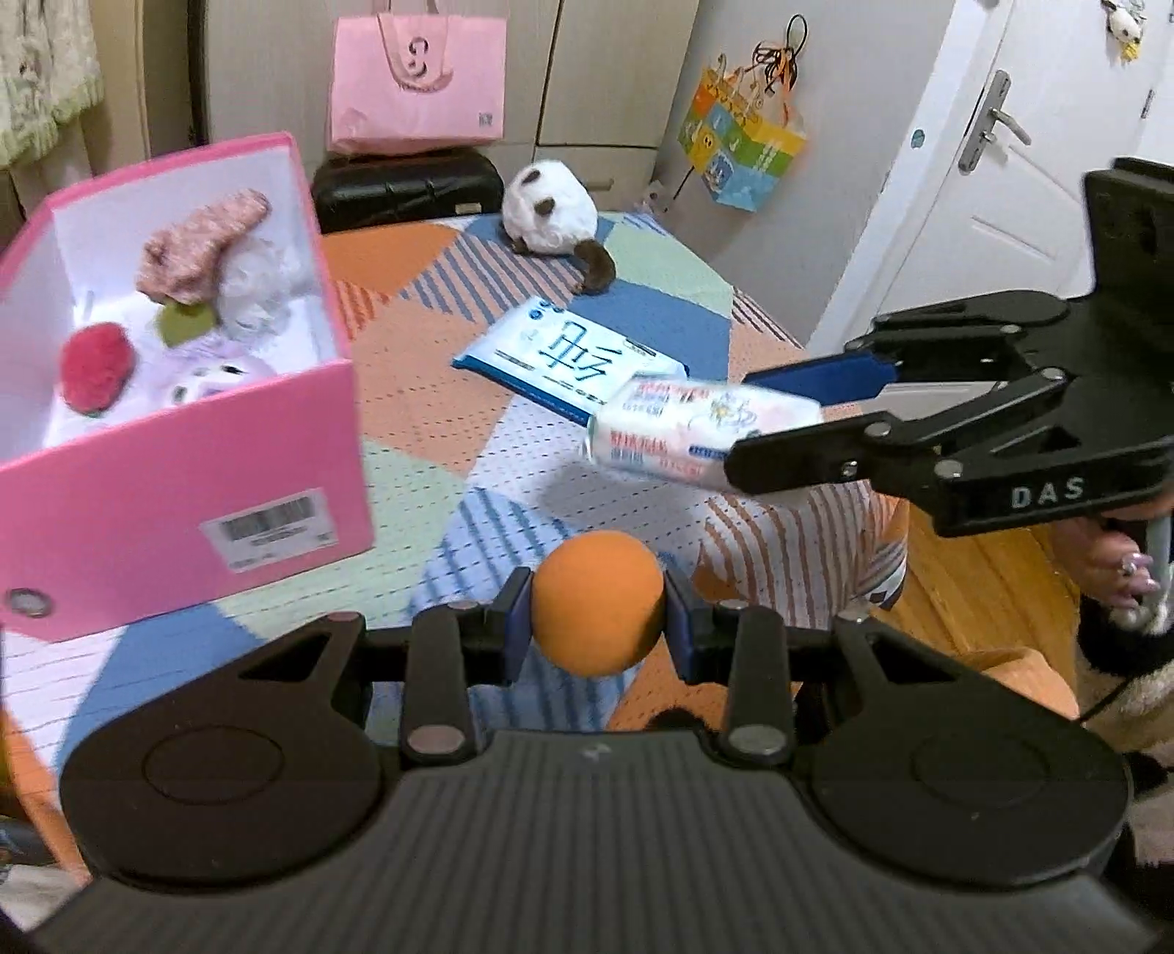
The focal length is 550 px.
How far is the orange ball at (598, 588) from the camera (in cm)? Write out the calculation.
Actual size ≈ 3.9 cm
Edges: (598, 531), (598, 676)
Size in pixels = 676 − 531 = 145 px
Distance from the camera = focal length × actual size ÷ size in pixels = 550 × 3.9 ÷ 145 = 14.8 cm
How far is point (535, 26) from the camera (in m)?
0.856
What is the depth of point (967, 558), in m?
1.147
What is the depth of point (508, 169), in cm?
110.2
